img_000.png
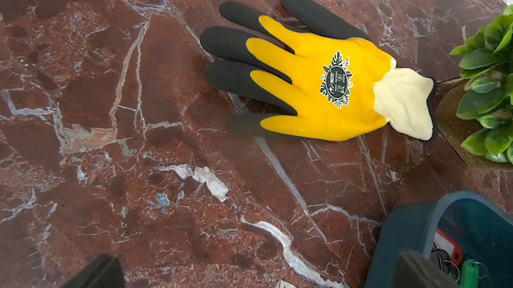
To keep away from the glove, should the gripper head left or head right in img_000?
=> left
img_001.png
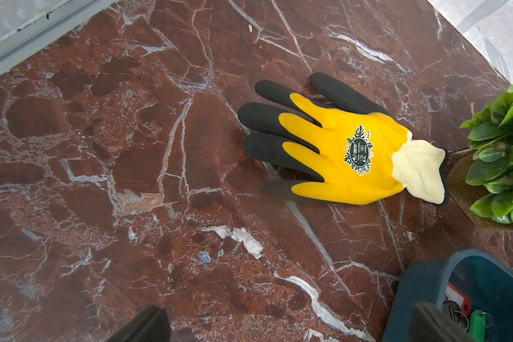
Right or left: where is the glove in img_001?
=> right
